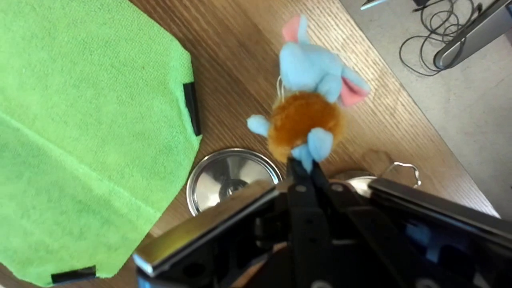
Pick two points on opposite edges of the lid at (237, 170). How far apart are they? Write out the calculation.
Actual size ≈ 8.8 cm
Endpoints: (186, 191), (267, 159)
Size in the image = √((267 - 186)² + (191 - 159)²) = 87 px
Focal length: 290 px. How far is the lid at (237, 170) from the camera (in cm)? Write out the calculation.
Depth = focal length · actual size / size in the image = 290 · 8.8 / 87 = 29.3 cm
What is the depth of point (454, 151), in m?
1.08
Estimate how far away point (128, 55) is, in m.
0.26
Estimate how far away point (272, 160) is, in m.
0.29
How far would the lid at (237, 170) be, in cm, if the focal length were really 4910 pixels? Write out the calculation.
Depth = focal length · actual size / size in the image = 4910 · 8.8 / 87 = 496.6 cm
